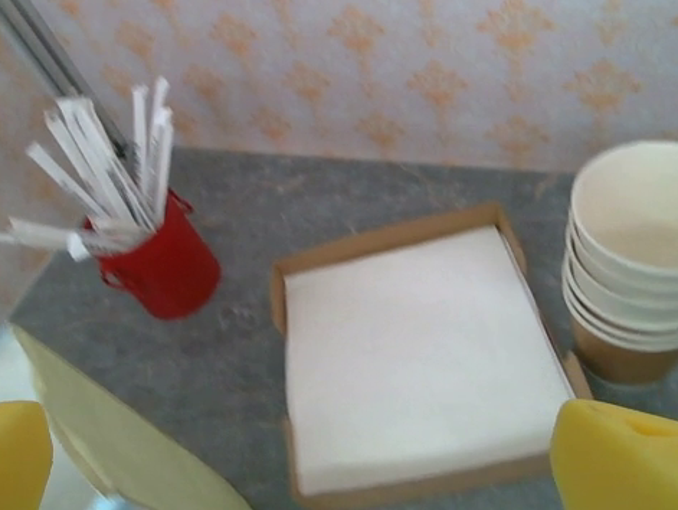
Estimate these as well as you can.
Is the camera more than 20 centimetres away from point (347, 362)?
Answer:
Yes.
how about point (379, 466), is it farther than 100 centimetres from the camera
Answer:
No.
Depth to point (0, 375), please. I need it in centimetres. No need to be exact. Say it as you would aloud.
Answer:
Twenty-five centimetres.
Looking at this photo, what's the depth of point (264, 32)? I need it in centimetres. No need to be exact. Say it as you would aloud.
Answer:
Fifty-six centimetres.
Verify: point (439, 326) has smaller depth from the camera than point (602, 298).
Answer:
No.
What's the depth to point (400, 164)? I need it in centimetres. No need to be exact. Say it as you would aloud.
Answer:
Sixty-three centimetres.
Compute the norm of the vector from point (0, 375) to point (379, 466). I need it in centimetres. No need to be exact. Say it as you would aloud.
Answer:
Twenty-six centimetres.
